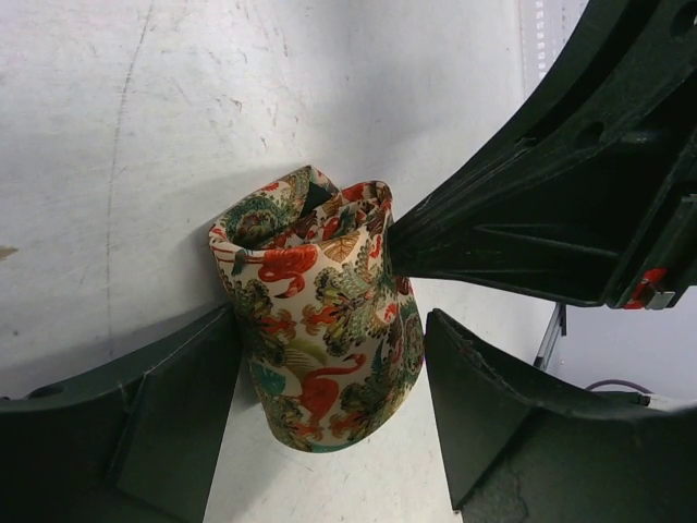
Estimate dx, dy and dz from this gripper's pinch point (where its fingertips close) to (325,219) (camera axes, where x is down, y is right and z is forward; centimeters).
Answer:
(-3.6, -0.3, 2.2)

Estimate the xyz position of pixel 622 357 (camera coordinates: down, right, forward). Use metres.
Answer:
(0.166, 0.500, 0.767)

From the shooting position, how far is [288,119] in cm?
17.3

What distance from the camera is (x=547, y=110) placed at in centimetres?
14.0

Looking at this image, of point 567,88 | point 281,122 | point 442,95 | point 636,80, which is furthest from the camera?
point 442,95

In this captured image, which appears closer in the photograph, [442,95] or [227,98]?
[227,98]

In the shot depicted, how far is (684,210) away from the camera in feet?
0.410

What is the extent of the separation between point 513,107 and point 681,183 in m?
0.385

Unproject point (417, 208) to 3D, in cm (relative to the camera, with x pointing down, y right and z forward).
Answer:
(-2.2, 2.7, 16.3)

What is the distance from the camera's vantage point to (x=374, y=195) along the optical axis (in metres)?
0.176

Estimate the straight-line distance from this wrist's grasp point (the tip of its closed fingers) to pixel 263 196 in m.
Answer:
0.049

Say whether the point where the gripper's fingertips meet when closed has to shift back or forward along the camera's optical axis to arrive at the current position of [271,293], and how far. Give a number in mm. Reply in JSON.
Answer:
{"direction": "back", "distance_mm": 28}

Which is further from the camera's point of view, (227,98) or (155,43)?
(227,98)

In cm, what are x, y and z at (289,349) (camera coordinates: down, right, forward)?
(2.5, -1.7, 12.8)

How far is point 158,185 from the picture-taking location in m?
0.128

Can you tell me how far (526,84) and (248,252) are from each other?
0.498 m

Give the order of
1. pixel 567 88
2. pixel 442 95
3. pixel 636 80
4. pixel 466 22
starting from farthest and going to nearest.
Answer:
1. pixel 466 22
2. pixel 442 95
3. pixel 567 88
4. pixel 636 80

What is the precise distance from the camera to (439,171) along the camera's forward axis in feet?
0.996

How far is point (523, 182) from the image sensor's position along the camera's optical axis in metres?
0.137

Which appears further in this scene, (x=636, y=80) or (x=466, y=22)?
(x=466, y=22)

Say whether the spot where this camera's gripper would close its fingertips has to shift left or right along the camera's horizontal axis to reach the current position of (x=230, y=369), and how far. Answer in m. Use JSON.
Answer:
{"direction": "left", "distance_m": 0.032}

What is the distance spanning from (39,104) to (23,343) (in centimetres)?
5.7

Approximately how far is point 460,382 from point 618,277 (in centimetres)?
8.5

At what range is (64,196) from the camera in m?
0.107

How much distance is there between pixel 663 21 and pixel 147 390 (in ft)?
0.496

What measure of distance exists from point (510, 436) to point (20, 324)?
10.9 cm

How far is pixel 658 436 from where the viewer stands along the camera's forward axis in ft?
0.134
